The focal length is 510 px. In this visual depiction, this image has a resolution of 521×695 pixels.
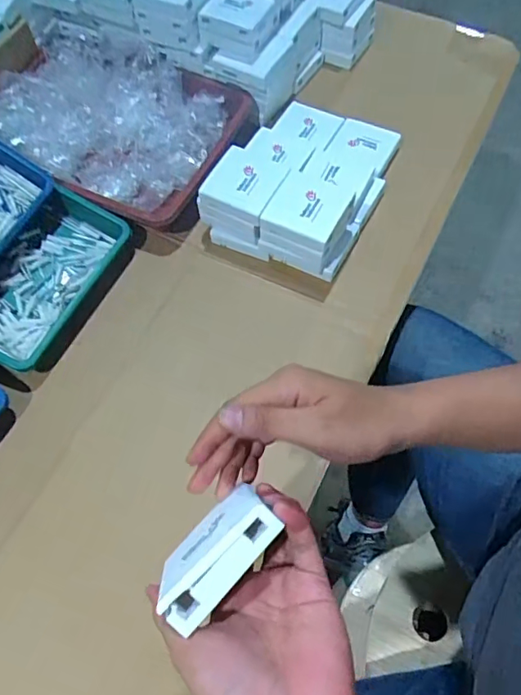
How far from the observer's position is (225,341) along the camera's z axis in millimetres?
633

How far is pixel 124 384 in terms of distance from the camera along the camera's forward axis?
61.4 cm

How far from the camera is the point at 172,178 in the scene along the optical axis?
710mm

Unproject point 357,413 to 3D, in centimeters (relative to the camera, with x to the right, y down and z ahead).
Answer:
(6.2, 4.3, 33.2)

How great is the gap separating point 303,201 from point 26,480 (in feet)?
1.47

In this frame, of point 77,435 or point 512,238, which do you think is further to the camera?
point 512,238

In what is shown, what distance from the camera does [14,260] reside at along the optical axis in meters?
0.64

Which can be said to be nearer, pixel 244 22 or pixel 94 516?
pixel 94 516

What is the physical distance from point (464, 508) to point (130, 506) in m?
0.37

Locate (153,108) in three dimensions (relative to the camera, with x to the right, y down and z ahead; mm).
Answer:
(-153, -339, 742)

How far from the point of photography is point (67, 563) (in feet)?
1.82

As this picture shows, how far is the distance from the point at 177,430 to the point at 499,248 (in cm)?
130.5

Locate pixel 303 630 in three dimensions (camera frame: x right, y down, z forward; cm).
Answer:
(2.4, 15.8, 28.1)

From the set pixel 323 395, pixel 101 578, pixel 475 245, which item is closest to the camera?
pixel 323 395

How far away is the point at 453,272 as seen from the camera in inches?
59.31

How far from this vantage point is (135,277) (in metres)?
0.65

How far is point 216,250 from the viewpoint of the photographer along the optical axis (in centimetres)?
68.1

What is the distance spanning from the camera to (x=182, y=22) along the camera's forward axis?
2.253 ft

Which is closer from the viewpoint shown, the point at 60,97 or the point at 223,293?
the point at 223,293

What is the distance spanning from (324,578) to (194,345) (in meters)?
0.37

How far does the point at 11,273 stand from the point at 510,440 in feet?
1.90

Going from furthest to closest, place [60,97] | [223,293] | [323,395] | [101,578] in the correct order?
[60,97]
[223,293]
[101,578]
[323,395]

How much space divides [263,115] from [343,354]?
380mm
